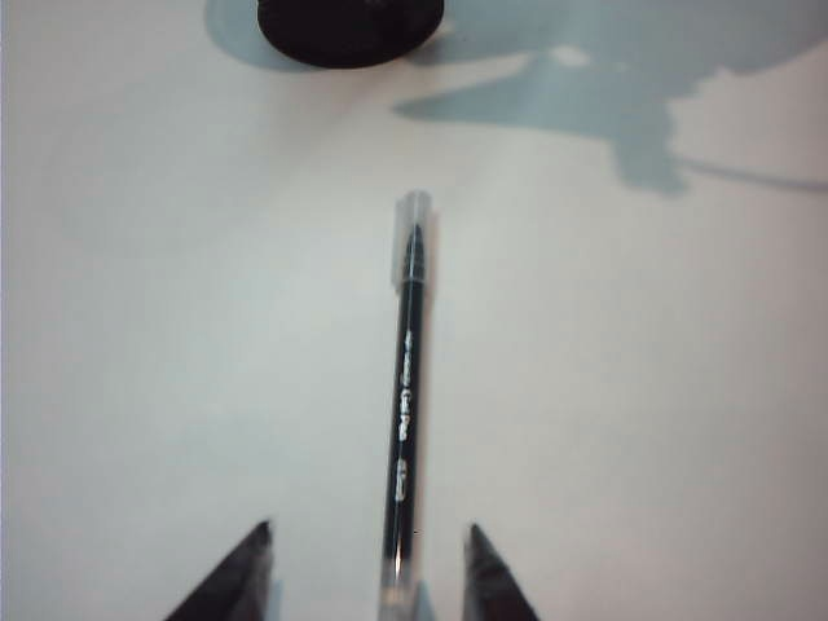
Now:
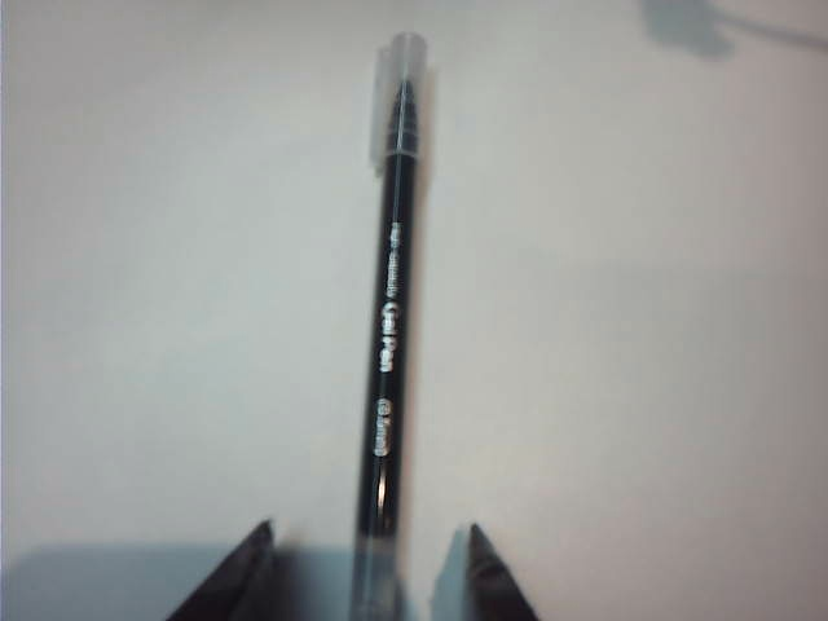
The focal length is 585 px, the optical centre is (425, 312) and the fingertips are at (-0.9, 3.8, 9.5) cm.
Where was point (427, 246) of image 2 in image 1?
[433, 347]
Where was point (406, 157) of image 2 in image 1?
[416, 282]
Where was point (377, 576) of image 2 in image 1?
[398, 588]
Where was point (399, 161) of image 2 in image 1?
[411, 285]
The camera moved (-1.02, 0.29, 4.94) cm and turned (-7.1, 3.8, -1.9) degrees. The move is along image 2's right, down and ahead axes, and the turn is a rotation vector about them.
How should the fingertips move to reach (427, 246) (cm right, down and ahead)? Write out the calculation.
Same point in image 1: (433, 347)
Lens distortion: small
With the camera's turn undone = (433, 347) rotated by (7.1, -3.8, 1.9) degrees = (394, 274)
Disparity in x = 394 - 427 = -33 px
Pixels from centre = 394 - 425 = -31 px
Depth = (focal length * move right - pixels from centre * move ahead) / disparity = (585 * (-1.02) - (-31) * 4.94) / (-33) = (-596.7 - (-153.14)) / (-33) = -443.56 / (-33) = 13.4 cm
Right of the camera = (x - centre x) * depth / focal length = (427 - 425) * 13.4 / 585 = 0.0 cm
Down from the camera = (y - centre y) * depth / focal length = (246 - 312) * 13.4 / 585 = -1.5 cm
Offset = (right, down, depth) - fingertips = (0.0, -1.5, 13.4) - (-0.9, 3.8, 9.5) = (0.9, -5.3, 3.9) cm
Between the fingers? no
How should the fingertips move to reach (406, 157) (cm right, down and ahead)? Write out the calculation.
Same point in image 1: (416, 282)
Lens distortion: small
With the camera's turn undone = (416, 282) rotated by (7.1, -3.8, 1.9) degrees = (379, 207)
Disparity in y = 207 - 157 = 50 px
Pixels from centre = 207 - 312 = -105 px
Depth = (focal length * move down - pixels from centre * move ahead) / disparity = (585 * 0.29 - (-105) * 4.94) / 50 = (169.65 - (-518.7)) / 50 = 688.35 / 50 = 13.8 cm
Right of the camera = (x - centre x) * depth / focal length = (406 - 425) * 13.8 / 585 = -0.4 cm
Down from the camera = (y - centre y) * depth / focal length = (157 - 312) * 13.8 / 585 = -3.7 cm
Offset = (right, down, depth) - fingertips = (-0.4, -3.7, 13.8) - (-0.9, 3.8, 9.5) = (0.5, -7.5, 4.3) cm
Between the fingers? no
